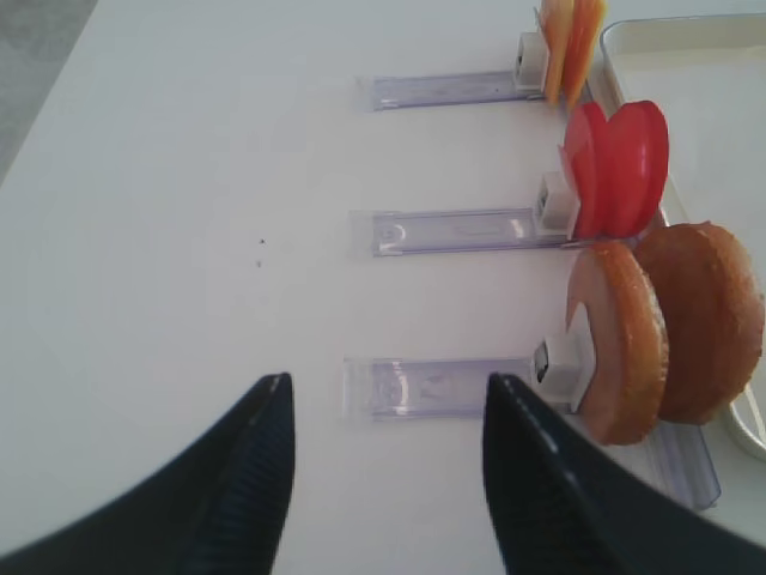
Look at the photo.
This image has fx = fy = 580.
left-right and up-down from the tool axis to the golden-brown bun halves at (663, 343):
right by 11 centimetres, down by 5 centimetres
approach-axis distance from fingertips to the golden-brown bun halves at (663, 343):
11 centimetres
